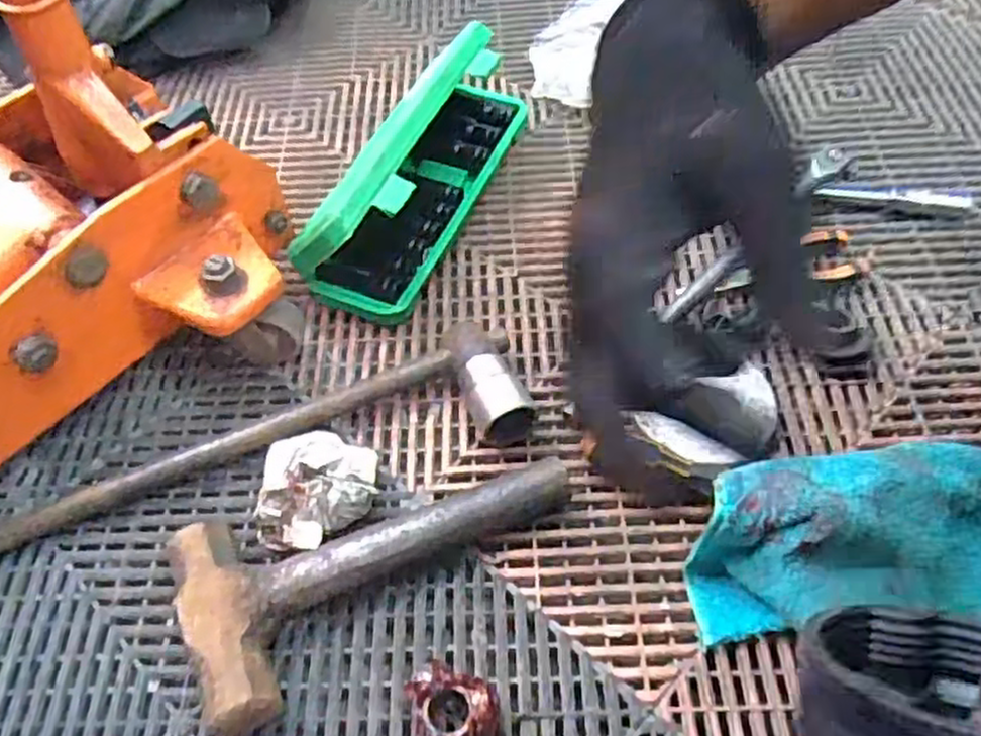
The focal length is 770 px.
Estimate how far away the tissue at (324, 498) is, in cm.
52.9
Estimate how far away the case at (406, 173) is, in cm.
67.7
